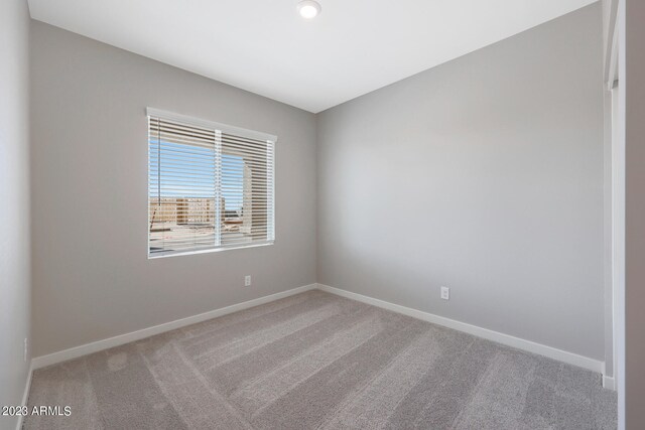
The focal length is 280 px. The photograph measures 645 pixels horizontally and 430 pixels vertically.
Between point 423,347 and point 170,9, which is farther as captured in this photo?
point 423,347

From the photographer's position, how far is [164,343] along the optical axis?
8.21 ft

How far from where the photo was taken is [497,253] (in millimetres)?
2521

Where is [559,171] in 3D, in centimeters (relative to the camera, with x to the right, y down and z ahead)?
(187, -34, 221)

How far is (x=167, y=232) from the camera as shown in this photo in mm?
2830

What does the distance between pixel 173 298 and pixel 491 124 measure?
3466mm

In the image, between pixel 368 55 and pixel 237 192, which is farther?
pixel 237 192

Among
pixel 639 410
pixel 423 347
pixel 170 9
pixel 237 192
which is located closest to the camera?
pixel 639 410

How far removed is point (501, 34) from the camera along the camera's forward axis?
2379 millimetres

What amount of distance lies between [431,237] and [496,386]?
1.40 metres

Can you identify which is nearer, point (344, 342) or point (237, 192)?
point (344, 342)

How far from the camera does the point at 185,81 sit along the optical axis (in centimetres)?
289

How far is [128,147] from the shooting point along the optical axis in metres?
2.53

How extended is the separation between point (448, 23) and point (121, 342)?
385 cm

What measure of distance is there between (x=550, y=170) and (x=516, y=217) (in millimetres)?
437

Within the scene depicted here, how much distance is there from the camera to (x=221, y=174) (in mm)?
3229

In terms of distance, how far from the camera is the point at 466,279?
2.72 m

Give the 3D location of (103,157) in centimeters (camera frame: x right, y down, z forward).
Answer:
(-188, -49, 241)

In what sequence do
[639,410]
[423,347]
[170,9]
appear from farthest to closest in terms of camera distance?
[423,347] → [170,9] → [639,410]

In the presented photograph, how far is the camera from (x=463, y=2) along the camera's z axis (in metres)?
1.99

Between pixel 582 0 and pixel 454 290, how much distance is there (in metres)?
2.49

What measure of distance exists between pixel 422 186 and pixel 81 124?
10.4 feet

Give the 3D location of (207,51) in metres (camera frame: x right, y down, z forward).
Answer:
(-1.06, -1.50, 2.57)
